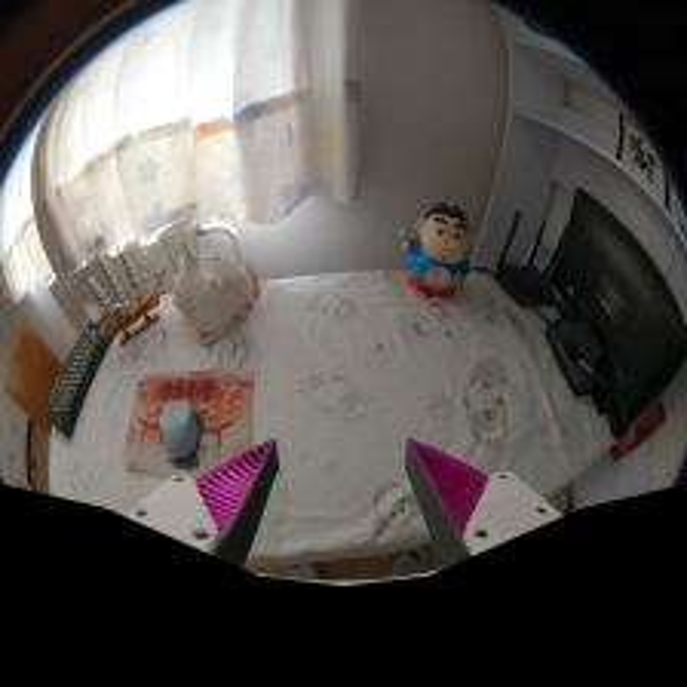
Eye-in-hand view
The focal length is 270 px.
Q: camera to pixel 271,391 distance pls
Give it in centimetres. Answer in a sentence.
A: The depth of pixel 271,391 is 44.2 cm.
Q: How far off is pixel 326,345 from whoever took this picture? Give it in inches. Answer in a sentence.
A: The range from the camera to pixel 326,345 is 20.0 in.
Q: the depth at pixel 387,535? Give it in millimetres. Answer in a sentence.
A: The estimated depth of pixel 387,535 from the camera is 304 mm.
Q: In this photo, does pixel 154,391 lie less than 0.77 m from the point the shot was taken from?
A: yes
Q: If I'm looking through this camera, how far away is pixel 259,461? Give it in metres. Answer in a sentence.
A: The z-distance from the camera to pixel 259,461 is 0.123 m.
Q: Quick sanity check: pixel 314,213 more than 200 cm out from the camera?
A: no
